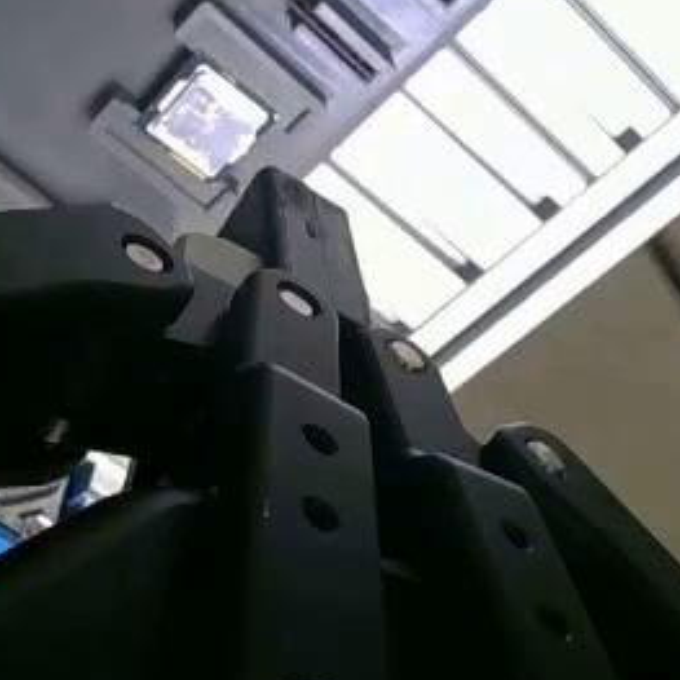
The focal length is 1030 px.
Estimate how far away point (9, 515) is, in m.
0.274
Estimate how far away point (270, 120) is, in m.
0.357
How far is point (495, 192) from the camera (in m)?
0.394
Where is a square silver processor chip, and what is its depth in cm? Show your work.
Location: (208, 122)
Edges: (168, 86), (244, 152)
Span in pixels = √((244 - 168)² + (152 - 86)²) = 101 px
Actual span ≈ 3.5 cm
Depth = focal length × actual span / span in pixels = 1030 × 3.5 / 101 = 35.7 cm
